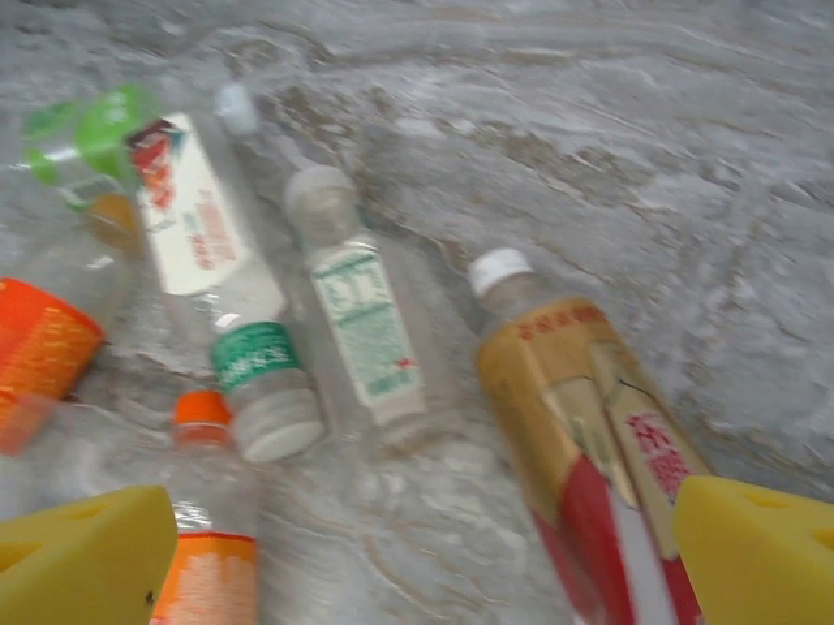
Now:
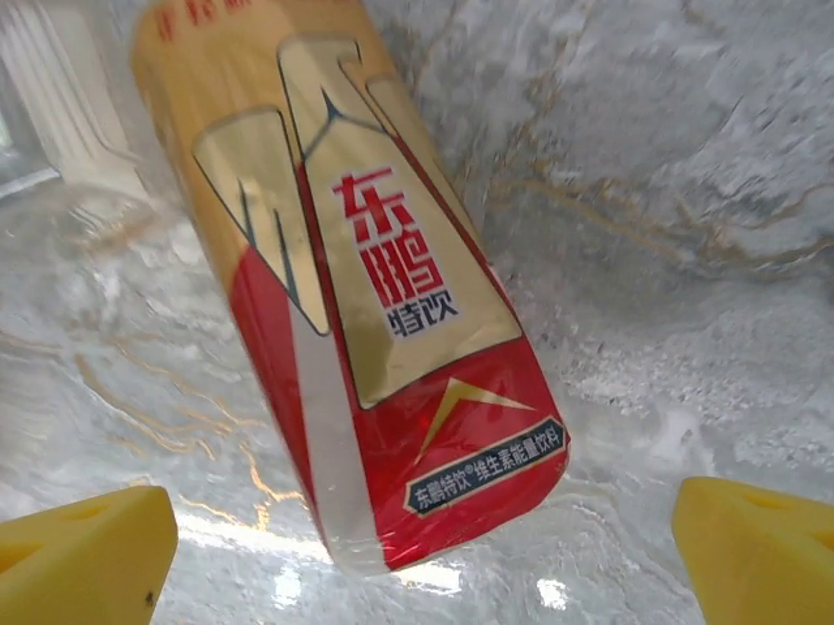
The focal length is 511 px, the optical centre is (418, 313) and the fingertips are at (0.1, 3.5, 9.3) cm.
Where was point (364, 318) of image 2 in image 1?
[654, 499]
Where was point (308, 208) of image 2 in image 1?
[612, 433]
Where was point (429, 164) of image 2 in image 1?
[668, 412]
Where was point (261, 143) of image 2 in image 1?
[581, 395]
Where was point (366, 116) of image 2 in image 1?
[634, 383]
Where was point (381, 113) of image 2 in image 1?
[639, 382]
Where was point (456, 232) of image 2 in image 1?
[694, 453]
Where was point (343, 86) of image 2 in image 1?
[620, 367]
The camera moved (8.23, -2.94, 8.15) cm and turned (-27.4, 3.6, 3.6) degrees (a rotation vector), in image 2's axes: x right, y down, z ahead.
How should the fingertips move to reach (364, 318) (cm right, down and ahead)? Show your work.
Same point in image 1: (654, 499)
Lens distortion: small
With the camera's turn undone = (654, 499) rotated by (27.4, -3.6, -3.6) degrees = (609, 232)
Shift in x = 609 − 364 = 245 px
Pixels from centre = 609 − 418 = 191 px
Depth = (focal length × move right − pixels from centre × move ahead) ÷ shift = (511 × 8.23 − 191 × 8.15) ÷ 245 = (4205.53 − 1556.65) ÷ 245 = 2648.88 ÷ 245 = 10.8 cm
Right of the camera = (x − centre x) × depth ÷ focal length = (364 − 418) × 10.8 ÷ 511 = -1.1 cm
Down from the camera = (y − centre y) × depth ÷ focal length = (318 − 313) × 10.8 ÷ 511 = 0.1 cm
From the fingertips = (right, down, depth) − fingertips = (-1.1, 0.1, 10.8) − (0.1, 3.5, 9.3) = (-1.2, -3.4, 1.5) cm
Between the fingers? no
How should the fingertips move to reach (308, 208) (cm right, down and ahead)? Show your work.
Same point in image 1: (612, 433)
Lens distortion: small
With the camera's turn undone = (612, 433) rotated by (27.4, -3.6, -3.6) degrees = (576, 173)
Shift in x = 576 − 308 = 268 px
Pixels from centre = 576 − 418 = 158 px
Depth = (focal length × move right − pixels from centre × move ahead) ÷ shift = (511 × 8.23 − 158 × 8.15) ÷ 268 = (4205.53 − 1287.7) ÷ 268 = 2917.83 ÷ 268 = 10.9 cm
Right of the camera = (x − centre x) × depth ÷ focal length = (308 − 418) × 10.9 ÷ 511 = -2.3 cm
Down from the camera = (y − centre y) × depth ÷ focal length = (208 − 313) × 10.9 ÷ 511 = -2.2 cm
From the fingertips = (right, down, depth) − fingertips = (-2.3, -2.2, 10.9) − (0.1, 3.5, 9.3) = (-2.4, -5.7, 1.6) cm
Between the fingers? no
